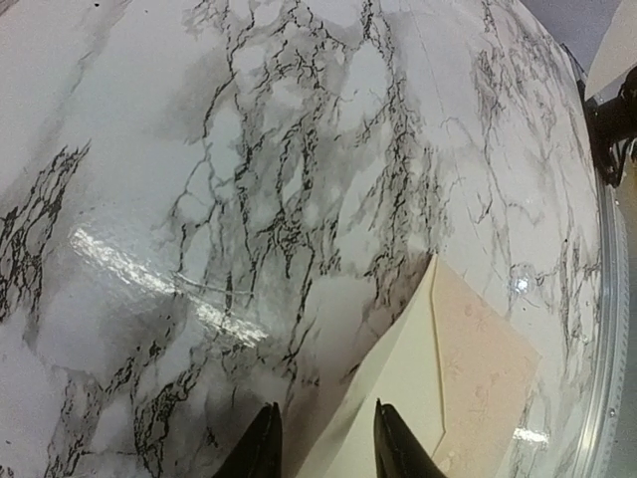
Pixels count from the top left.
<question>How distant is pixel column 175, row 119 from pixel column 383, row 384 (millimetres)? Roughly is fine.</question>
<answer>My estimate is 137 mm.</answer>
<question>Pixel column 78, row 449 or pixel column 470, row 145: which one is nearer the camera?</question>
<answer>The closer one is pixel column 78, row 449.</answer>
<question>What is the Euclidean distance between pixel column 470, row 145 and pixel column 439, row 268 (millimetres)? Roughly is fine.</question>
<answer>I'd say 89 mm.</answer>
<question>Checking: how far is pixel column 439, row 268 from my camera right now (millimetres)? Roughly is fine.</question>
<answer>157 mm.</answer>
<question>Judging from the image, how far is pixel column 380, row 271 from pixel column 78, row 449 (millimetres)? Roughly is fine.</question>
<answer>The distance is about 137 mm.</answer>
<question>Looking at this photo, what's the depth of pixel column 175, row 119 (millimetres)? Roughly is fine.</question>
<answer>117 mm from the camera.</answer>
